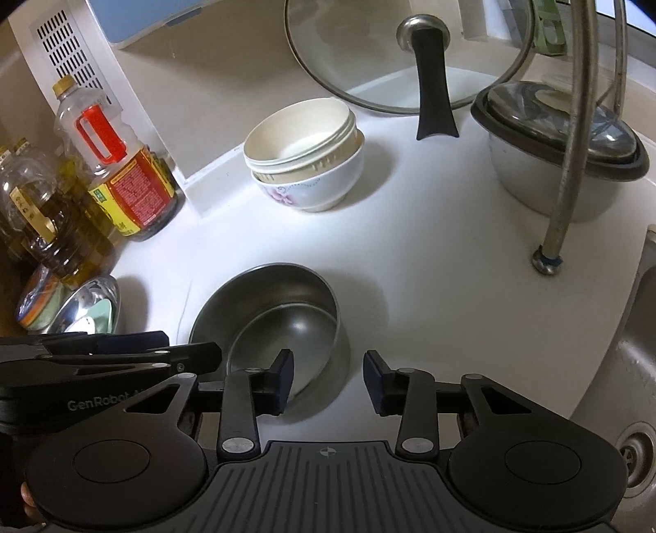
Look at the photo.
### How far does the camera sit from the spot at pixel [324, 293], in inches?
About 7.7 in.

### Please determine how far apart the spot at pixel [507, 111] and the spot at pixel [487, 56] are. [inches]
About 10.0 in.

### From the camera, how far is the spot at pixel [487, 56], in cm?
About 32.9 cm.

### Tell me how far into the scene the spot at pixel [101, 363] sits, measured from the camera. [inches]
About 4.2 in.

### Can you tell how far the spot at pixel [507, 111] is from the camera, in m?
About 0.207 m.

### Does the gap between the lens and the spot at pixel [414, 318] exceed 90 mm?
Yes.

